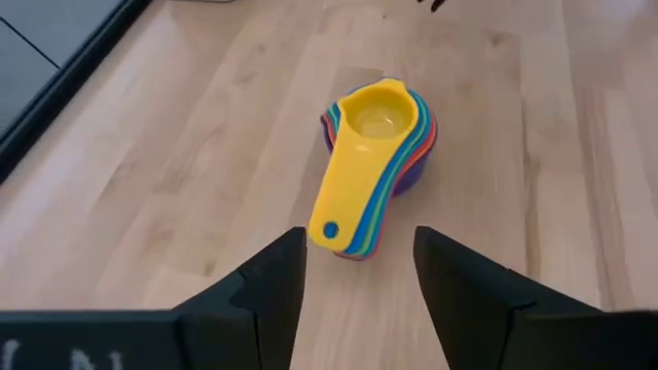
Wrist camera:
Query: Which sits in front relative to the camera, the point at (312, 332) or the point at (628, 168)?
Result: The point at (312, 332)
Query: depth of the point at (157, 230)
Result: 291 mm
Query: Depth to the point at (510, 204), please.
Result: 269 mm
